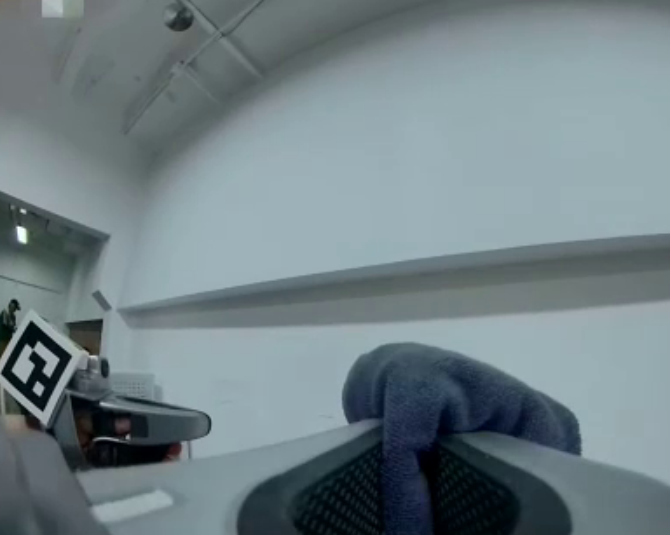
### Given point column 238, row 297 and point column 398, row 150, return the one farther from the camera.
Point column 238, row 297.

### At what distance from the camera does point column 553, row 74 appear?
62.0 centimeters.

### Who is nearer to the camera, point column 232, row 370 or point column 506, row 211?
Point column 506, row 211.

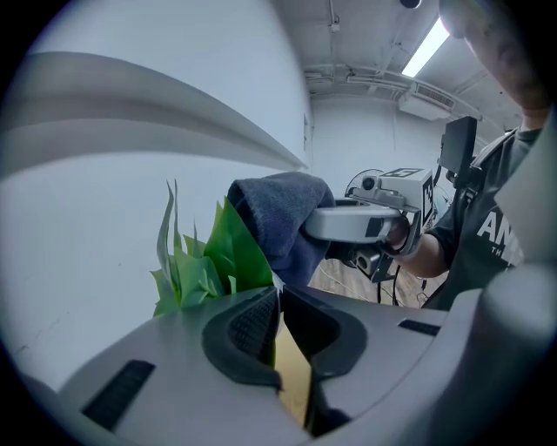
### Given point column 349, row 151 and point column 236, row 220, return the one farther from the camera.
Point column 349, row 151.

### At what distance from the camera does point column 298, row 202 appear?
9.0 centimeters.

### Who is nearer to the camera, point column 394, row 165 or point column 203, row 180?
Point column 203, row 180.

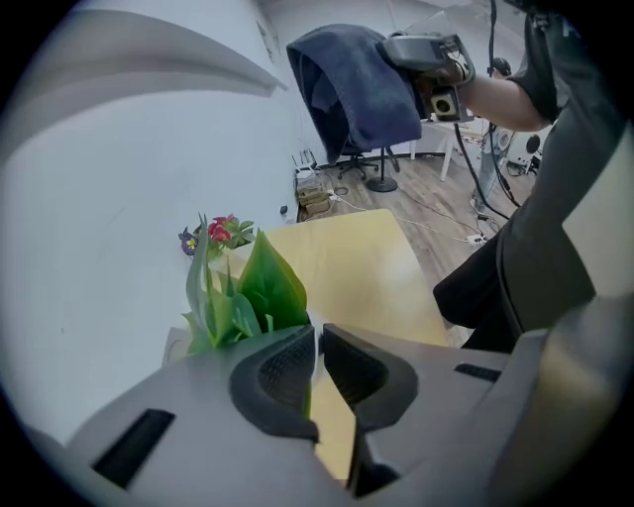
### Given point column 252, row 287 and point column 353, row 157, return the one farther from the camera.
Point column 353, row 157.

### At what distance from the camera does point column 275, row 273 appear?
10.5 centimeters.

### Who is nearer to the camera, point column 270, row 164 or point column 405, row 322?
Point column 405, row 322.

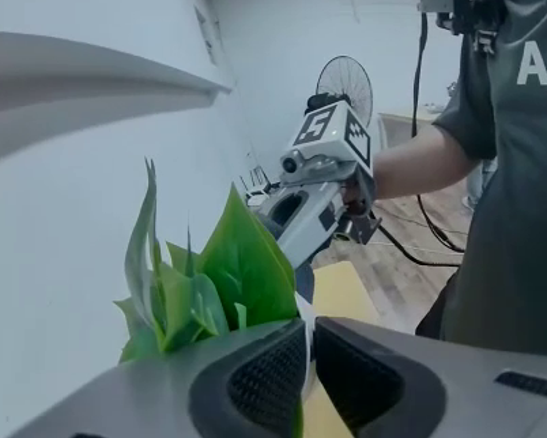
### Given point column 452, row 256 and point column 211, row 71, return the one farther from the camera.
Point column 211, row 71.

### At what distance from the camera does point column 140, row 67 appear?
59.1 centimeters.

### Who is nearer to the camera, point column 363, row 264 or point column 233, row 102?
Point column 363, row 264.

